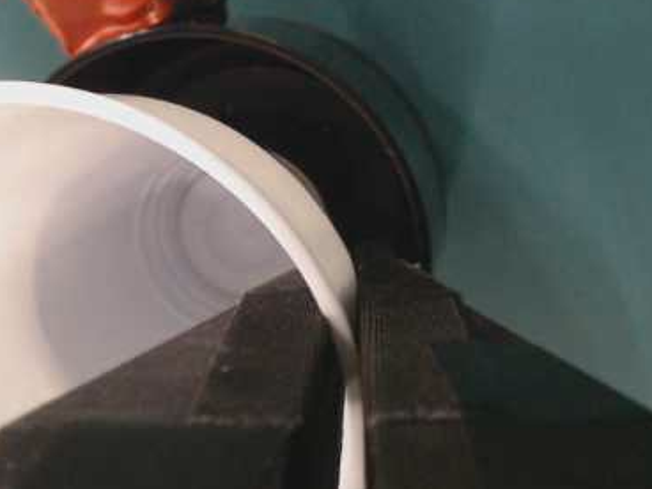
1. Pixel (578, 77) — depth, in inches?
About 8.7 inches.
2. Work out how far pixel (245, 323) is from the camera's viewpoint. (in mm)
95 millimetres or so.
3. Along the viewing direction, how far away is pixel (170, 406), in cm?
7.5 centimetres from the camera.
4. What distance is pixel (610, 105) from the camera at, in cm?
22.0 centimetres or so.
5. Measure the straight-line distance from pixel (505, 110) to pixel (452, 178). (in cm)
Just about 1.8 centimetres.
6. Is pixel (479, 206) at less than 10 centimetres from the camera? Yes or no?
no
